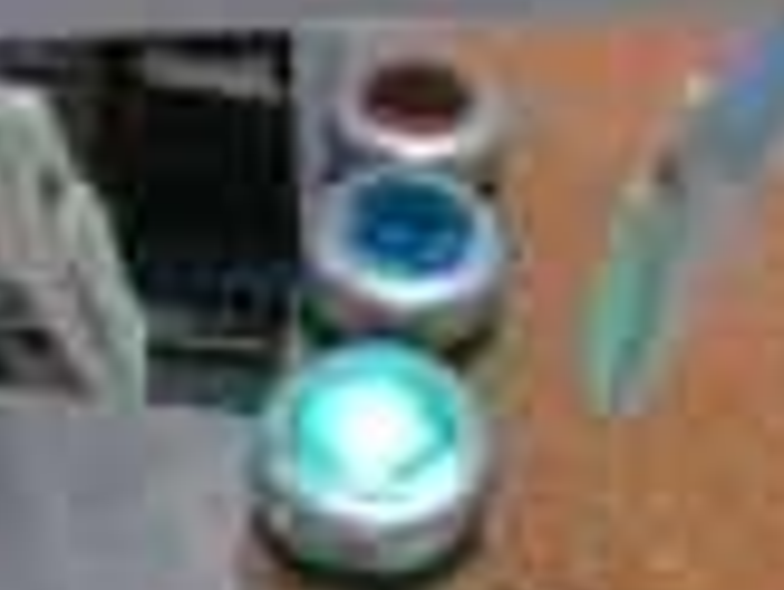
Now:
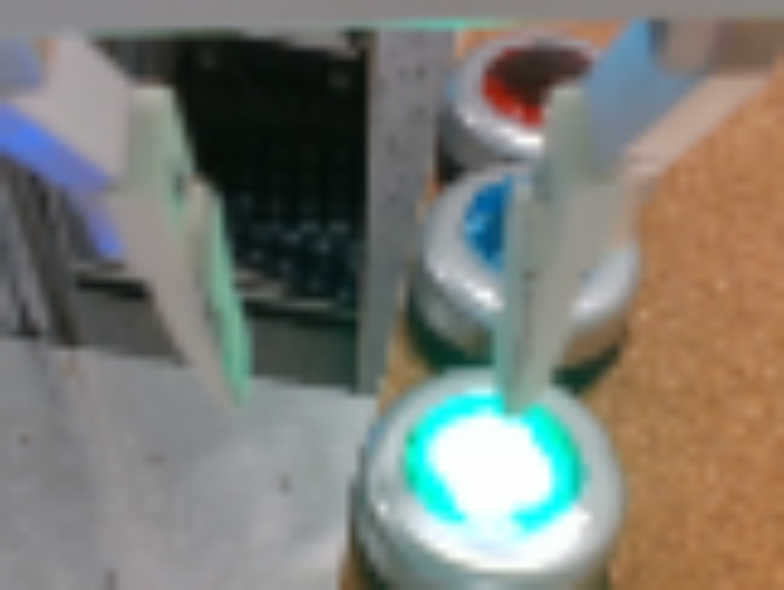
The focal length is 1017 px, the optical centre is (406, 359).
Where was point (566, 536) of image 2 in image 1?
[440, 484]
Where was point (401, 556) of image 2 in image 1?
[295, 513]
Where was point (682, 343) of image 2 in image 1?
[553, 324]
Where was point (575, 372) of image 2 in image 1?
[452, 351]
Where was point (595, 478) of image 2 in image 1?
[462, 432]
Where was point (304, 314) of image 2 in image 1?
[243, 356]
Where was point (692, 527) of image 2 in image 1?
[561, 481]
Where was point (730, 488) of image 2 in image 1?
[595, 446]
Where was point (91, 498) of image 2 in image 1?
[28, 533]
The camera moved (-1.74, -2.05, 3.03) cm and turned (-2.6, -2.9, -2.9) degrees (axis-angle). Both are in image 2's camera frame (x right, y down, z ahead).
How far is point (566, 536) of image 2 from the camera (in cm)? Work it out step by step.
Same point in image 1: (440, 484)
Lens distortion: small
Without the rotation = (440, 484) rotated by (2.6, 2.9, 2.9) degrees = (486, 441)
Disparity in y = 441 - 536 = -95 px
Pixels from centre = 441 - 359 = 82 px
Depth = (focal length · move down - pixels from centre · move ahead) / disparity = (1017 · (-2.05) - 82 · 3.03) / (-95) = (-2084.85 - 248.46) / (-95) = -2333.31 / (-95) = 24.6 cm
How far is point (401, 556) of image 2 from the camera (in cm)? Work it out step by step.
Same point in image 1: (295, 513)
Lens distortion: small
Without the rotation = (295, 513) rotated by (2.6, 2.9, 2.9) degrees = (341, 461)
Disparity in y = 461 - 556 = -95 px
Pixels from centre = 461 - 359 = 102 px
Depth = (focal length · move down - pixels from centre · move ahead) / disparity = (1017 · (-2.05) - 102 · 3.03) / (-95) = (-2084.85 - 309.06) / (-95) = -2393.91 / (-95) = 25.2 cm
